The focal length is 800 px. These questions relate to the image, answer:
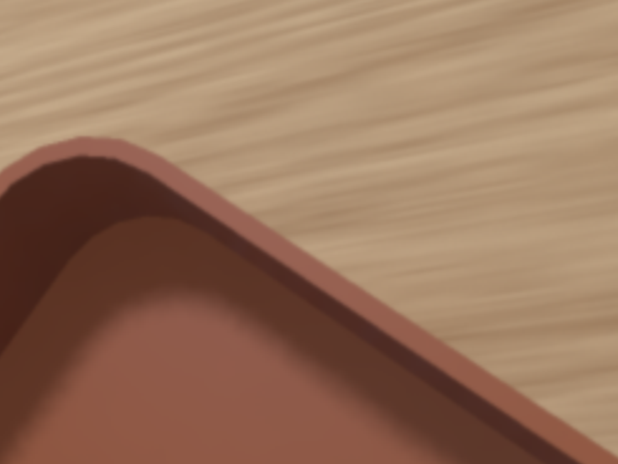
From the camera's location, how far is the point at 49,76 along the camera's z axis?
0.812ft

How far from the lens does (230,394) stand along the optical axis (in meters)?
0.206

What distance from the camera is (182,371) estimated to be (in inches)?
8.26

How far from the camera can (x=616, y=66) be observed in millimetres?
219

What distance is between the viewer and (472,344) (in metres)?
0.204
